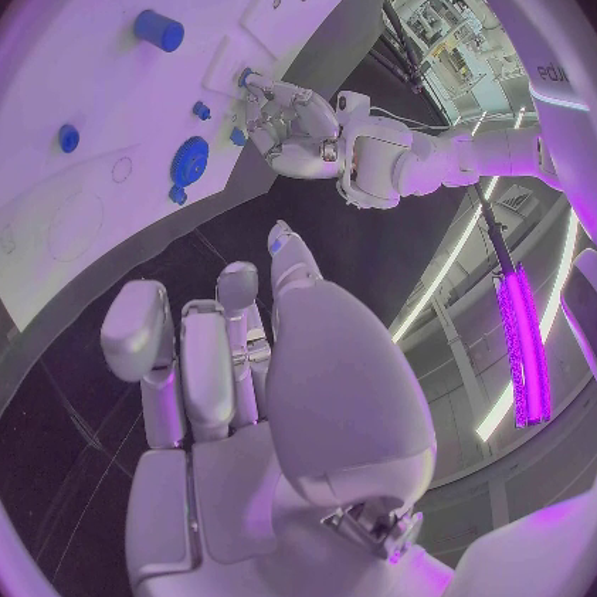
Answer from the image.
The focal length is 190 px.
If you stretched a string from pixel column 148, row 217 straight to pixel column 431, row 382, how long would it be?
129.8 in
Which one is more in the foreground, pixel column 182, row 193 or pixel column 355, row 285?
pixel column 182, row 193
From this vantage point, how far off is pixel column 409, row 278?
48.2 in
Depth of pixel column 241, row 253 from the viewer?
41.7 in
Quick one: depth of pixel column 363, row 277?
47.1 in
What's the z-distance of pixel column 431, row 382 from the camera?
93.8 in
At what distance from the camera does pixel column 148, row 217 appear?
8.0 in
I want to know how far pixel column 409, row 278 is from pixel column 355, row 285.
16.5 in
